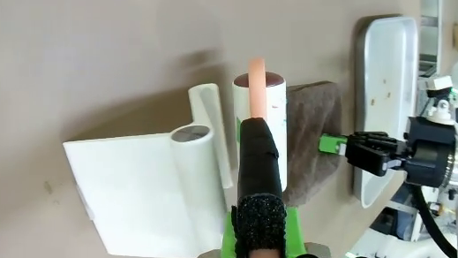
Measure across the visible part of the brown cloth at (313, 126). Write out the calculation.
Real size ≈ 15.9 cm
Endpoints: (311, 195), (315, 83)
Size in the image = √((315 − 311)² + (195 − 83)²) = 112 px
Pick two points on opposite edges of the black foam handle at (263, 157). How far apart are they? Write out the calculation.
Real size ≈ 1.9 cm
Endpoints: (239, 158), (278, 157)
Size in the image = √((278 − 239)² + (158 − 157)²) = 39 px
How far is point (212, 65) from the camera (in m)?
0.282
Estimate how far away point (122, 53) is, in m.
0.213
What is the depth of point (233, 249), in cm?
12.1
